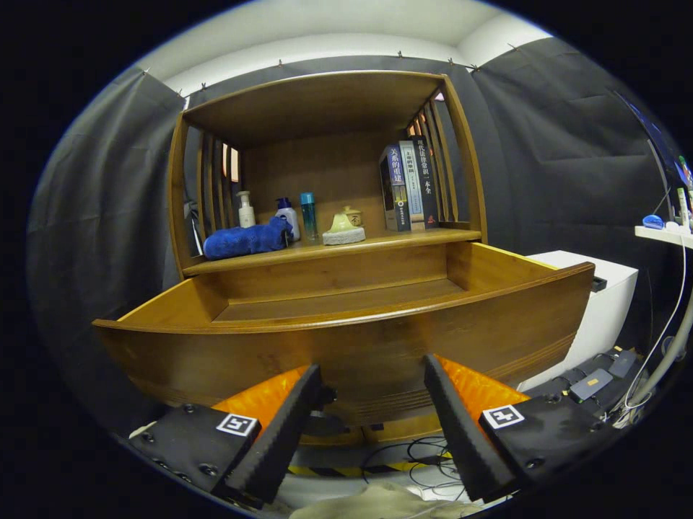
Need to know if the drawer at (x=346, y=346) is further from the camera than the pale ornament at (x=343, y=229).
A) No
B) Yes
A

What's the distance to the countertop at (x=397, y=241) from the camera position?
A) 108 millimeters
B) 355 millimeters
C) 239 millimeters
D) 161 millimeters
B

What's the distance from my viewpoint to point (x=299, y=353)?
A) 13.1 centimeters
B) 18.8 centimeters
A

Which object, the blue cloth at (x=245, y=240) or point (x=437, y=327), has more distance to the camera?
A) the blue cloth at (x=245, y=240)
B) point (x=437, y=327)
A

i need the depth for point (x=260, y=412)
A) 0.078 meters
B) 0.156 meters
A

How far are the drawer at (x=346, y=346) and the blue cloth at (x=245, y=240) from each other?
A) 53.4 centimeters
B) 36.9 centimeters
B

